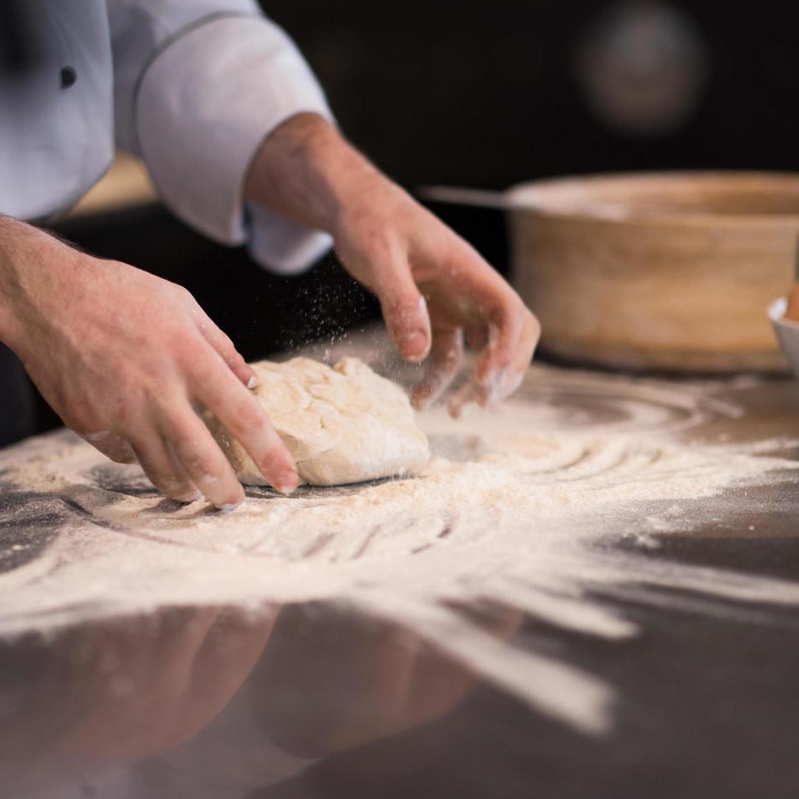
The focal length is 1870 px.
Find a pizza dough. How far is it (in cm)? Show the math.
Pixel: (334, 424)
Opposite edges: (208, 418), (424, 435)
Apparent size = sqrt((424 - 208)^2 + (435 - 418)^2) = 217 px
True size ≈ 13.8 cm
Distance = focal length * true size / apparent size = 1870 * 13.8 / 217 = 118.9 cm
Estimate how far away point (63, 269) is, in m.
1.046
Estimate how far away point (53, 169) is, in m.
1.383
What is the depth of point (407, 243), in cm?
131.1
